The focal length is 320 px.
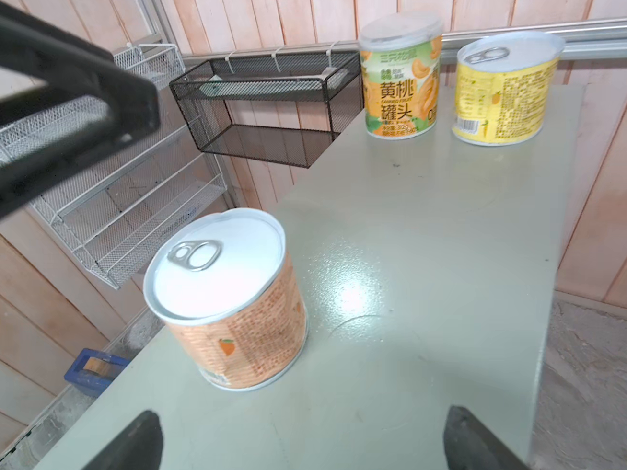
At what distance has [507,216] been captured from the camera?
0.231 metres

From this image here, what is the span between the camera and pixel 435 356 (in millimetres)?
169

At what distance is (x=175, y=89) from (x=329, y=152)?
392 millimetres

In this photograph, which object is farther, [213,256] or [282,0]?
[282,0]

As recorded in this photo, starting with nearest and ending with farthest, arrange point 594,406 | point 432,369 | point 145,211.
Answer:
point 432,369, point 594,406, point 145,211

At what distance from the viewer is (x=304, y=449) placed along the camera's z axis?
0.149 metres

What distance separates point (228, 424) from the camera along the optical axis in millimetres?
163

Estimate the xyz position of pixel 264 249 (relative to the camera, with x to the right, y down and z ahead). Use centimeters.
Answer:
(-2.6, 0.7, 16.3)

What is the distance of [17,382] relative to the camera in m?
0.590

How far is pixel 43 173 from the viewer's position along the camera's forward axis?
89 mm

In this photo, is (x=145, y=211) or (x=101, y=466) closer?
(x=101, y=466)

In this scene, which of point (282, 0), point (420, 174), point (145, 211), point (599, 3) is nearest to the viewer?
point (420, 174)

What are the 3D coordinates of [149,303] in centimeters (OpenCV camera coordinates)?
(-7.6, 3.0, 14.4)

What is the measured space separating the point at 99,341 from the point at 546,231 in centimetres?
84.9

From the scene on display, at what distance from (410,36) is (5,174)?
29.1 cm

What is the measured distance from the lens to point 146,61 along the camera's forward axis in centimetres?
62.4

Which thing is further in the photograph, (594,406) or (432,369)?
(594,406)

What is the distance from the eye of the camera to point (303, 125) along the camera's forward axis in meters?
0.679

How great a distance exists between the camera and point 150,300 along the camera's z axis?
146 millimetres

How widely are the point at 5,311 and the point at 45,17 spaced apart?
0.489m

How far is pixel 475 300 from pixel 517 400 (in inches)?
2.09

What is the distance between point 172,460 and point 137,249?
1.896 ft

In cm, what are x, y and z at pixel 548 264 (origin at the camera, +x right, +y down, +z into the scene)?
(13.9, 1.7, 19.8)
